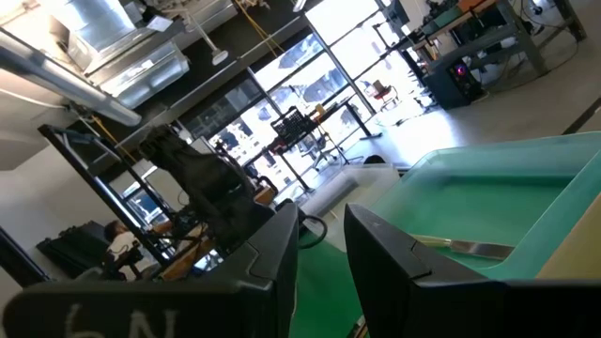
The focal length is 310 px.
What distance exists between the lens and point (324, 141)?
14.576ft

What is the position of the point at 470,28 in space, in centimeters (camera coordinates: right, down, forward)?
(198.4, -163.3, 352.2)

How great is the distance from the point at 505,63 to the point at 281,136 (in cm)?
293.0

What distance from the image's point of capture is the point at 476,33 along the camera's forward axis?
3.523 metres

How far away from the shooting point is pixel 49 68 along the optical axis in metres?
2.406

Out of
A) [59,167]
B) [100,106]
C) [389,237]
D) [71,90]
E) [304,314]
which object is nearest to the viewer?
[389,237]

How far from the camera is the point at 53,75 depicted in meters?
2.481

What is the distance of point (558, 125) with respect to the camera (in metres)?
2.096

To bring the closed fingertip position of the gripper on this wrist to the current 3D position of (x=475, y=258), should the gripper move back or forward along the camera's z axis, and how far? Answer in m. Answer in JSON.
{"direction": "forward", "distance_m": 0.221}

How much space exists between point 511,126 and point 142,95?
4.110 metres

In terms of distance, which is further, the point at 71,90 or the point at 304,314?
the point at 71,90

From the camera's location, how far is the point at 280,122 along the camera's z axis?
4.417m

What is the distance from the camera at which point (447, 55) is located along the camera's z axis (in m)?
3.593

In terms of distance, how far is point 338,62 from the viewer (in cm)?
453.9

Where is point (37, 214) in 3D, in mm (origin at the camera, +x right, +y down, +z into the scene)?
(-3042, 527, 3495)

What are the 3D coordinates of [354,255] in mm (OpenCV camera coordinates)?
(17, 27, 94)

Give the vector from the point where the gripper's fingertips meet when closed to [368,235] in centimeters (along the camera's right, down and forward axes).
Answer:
(0.8, -0.1, -2.7)

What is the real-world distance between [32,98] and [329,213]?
390.6 cm

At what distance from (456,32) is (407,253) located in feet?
14.063

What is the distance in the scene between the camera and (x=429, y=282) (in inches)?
2.27

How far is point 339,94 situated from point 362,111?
0.431 m

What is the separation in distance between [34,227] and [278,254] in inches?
177.32

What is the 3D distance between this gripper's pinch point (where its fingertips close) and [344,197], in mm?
711

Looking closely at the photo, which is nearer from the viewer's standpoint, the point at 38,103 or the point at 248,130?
the point at 38,103

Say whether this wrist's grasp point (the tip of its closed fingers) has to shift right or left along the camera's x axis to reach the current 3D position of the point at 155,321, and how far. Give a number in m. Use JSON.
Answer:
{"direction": "left", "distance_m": 0.027}

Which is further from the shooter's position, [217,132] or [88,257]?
[217,132]

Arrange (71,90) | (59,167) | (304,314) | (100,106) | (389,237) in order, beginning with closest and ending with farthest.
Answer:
(389,237), (304,314), (71,90), (100,106), (59,167)
